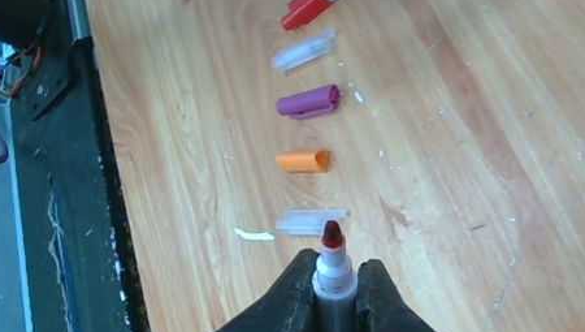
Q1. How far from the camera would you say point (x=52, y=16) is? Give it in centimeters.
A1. 56.4 cm

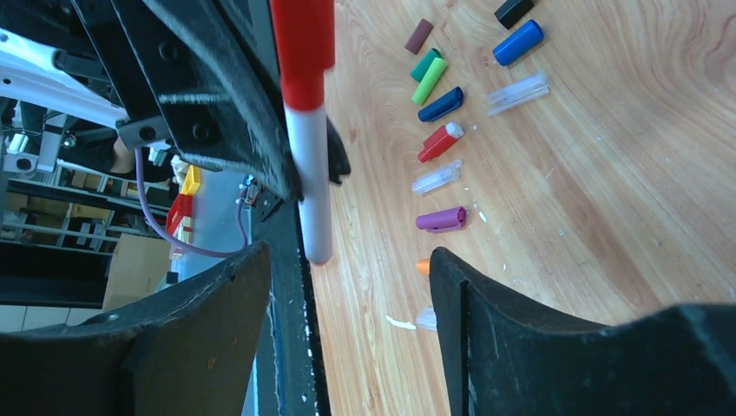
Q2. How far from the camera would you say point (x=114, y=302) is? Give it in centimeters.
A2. 317.7 cm

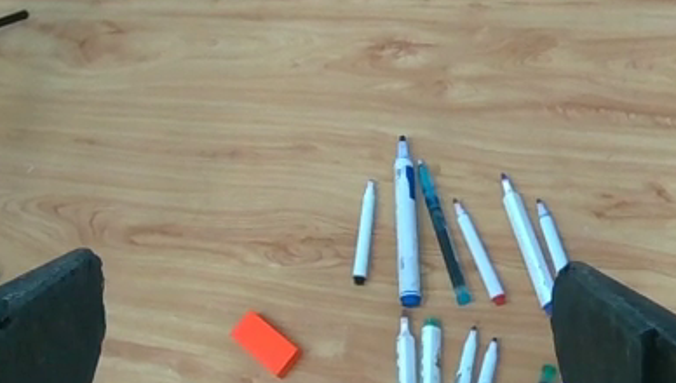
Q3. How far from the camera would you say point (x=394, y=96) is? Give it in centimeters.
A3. 61.6 cm

